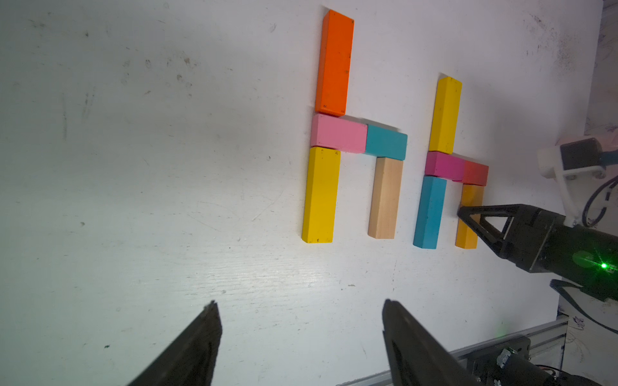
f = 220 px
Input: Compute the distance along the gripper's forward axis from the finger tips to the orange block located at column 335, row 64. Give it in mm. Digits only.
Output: 176
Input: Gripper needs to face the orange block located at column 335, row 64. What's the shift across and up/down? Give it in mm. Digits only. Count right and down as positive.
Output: (+28, -96)
